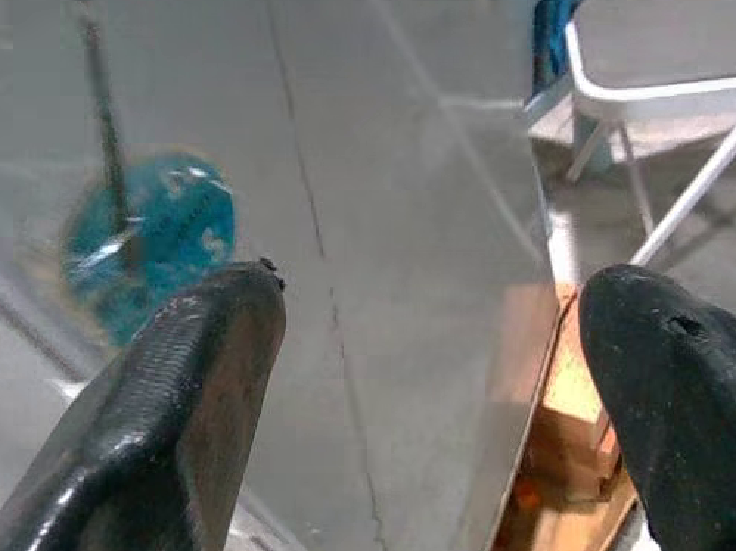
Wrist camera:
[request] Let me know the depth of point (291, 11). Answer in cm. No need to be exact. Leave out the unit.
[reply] 28
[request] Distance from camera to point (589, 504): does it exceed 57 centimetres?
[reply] yes
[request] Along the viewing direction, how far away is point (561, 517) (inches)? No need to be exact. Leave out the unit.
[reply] 31
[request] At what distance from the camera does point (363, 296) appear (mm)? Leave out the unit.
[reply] 351
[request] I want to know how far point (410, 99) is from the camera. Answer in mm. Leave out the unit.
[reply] 381
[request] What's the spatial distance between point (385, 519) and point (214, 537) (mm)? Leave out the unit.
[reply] 355
